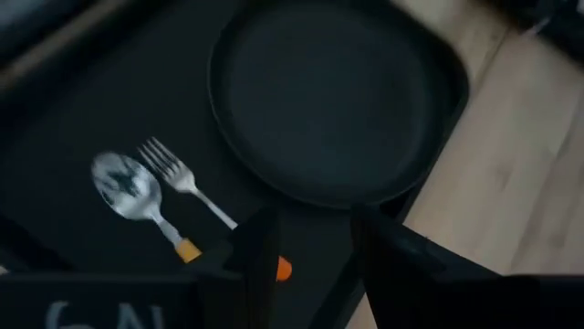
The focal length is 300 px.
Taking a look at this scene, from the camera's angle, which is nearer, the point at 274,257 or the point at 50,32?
the point at 274,257

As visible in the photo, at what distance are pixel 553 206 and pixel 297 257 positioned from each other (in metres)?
0.308

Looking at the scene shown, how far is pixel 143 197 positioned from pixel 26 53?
0.162 metres

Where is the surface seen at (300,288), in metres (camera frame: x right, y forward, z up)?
(0.006, 0.259, -0.106)

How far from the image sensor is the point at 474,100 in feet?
1.171

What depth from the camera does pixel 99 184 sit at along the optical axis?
0.251 metres

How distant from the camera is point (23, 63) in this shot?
0.253 m

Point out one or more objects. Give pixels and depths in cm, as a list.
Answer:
- fork [178,174]: 26.4 cm
- spoon [128,183]: 25.5 cm

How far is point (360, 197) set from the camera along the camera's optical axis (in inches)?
11.04

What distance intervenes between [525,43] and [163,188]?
490 mm

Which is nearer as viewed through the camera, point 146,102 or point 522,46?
point 146,102

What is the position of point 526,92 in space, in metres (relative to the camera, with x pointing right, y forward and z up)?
(0.299, 0.377, 0.096)

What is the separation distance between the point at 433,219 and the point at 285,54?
233 mm

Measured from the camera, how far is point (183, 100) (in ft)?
0.924

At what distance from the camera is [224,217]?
0.262 meters

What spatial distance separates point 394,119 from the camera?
1.037 feet

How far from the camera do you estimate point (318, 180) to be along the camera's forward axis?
0.931 ft

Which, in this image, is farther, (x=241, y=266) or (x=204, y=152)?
(x=204, y=152)
